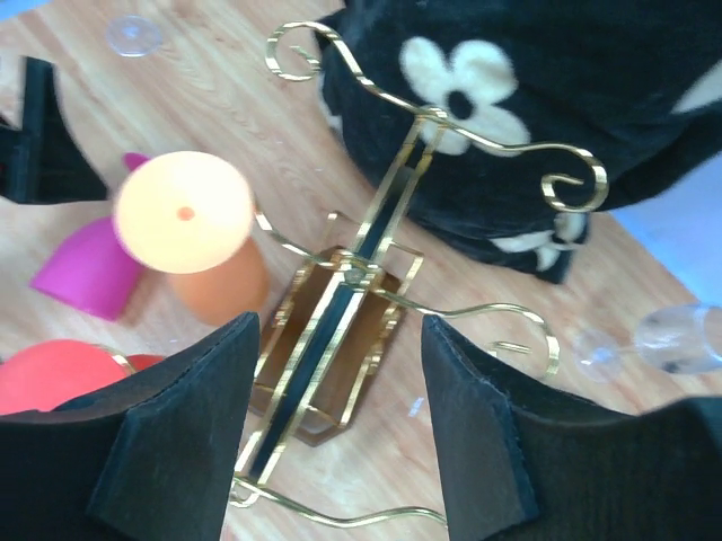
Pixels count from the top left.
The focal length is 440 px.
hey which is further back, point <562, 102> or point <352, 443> point <352, 443>
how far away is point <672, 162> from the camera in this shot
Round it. 36cm
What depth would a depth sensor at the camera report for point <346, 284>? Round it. 23cm
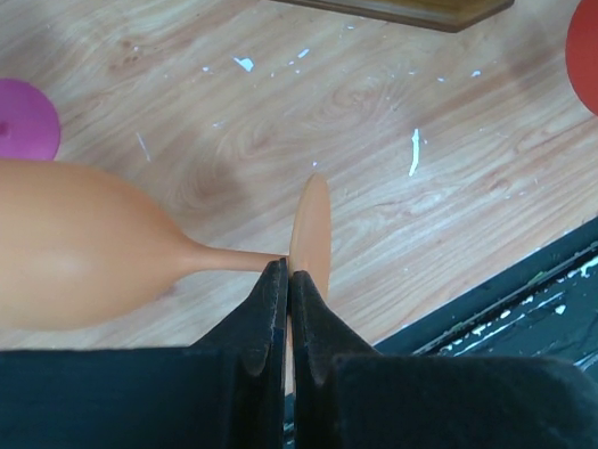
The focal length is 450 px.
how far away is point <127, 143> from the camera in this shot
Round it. 32cm
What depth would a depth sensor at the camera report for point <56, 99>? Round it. 31cm
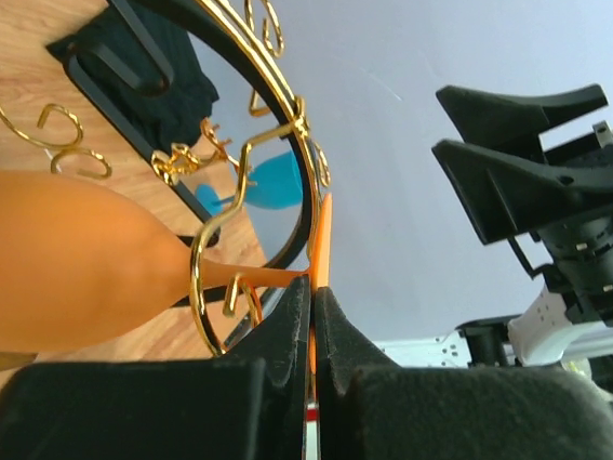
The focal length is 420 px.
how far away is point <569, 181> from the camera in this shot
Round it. 26cm
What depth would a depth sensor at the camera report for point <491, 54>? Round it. 70cm
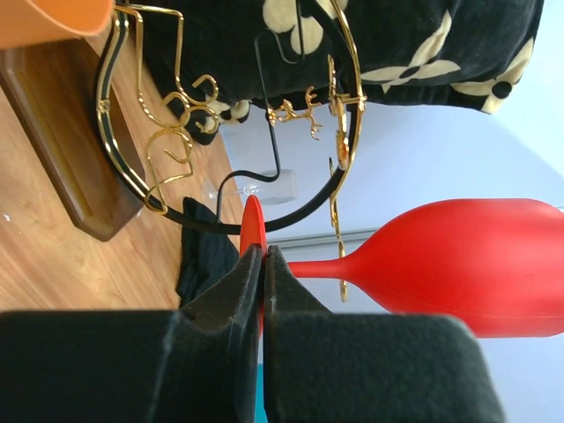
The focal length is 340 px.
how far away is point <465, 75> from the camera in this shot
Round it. 55cm
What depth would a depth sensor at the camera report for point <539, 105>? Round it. 75cm
